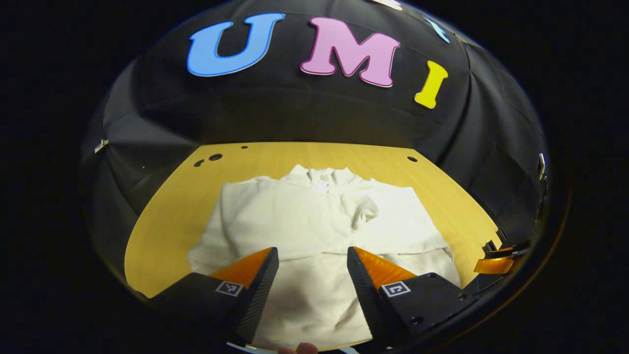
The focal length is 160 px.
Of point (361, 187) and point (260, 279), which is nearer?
point (260, 279)

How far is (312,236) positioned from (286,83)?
1.642ft

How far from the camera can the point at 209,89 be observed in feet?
1.183

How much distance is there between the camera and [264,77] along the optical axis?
38.3 centimetres

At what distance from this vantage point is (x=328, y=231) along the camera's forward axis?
251mm

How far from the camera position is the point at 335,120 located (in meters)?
0.563

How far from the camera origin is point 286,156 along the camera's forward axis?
0.531 m

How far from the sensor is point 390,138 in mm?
660

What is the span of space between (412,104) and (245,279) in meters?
0.789

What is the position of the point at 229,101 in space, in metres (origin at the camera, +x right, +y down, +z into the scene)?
(-0.297, -0.317, 0.428)

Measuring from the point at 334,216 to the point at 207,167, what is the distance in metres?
0.438

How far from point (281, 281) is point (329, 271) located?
0.241 feet

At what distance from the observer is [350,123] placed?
0.579m

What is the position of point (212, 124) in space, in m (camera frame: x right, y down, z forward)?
(-0.400, -0.254, 0.488)

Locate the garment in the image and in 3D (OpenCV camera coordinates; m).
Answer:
(295, 221), at (-0.030, 0.074, 0.245)

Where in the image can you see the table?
(167, 206)

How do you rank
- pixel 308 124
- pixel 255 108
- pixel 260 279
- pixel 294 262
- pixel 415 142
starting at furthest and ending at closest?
pixel 415 142 > pixel 308 124 > pixel 255 108 > pixel 294 262 > pixel 260 279

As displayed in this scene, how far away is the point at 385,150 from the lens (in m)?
0.655

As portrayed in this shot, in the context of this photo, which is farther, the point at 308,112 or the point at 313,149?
the point at 313,149
